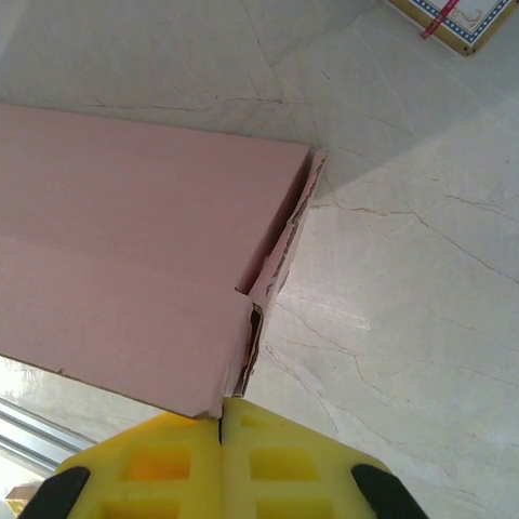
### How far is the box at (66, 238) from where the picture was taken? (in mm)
~113 millimeters

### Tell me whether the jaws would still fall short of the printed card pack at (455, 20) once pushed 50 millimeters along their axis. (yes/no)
yes

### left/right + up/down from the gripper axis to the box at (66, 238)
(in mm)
41 millimeters left and 28 millimeters up

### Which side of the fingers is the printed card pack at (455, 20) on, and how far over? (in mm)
87 millimeters right

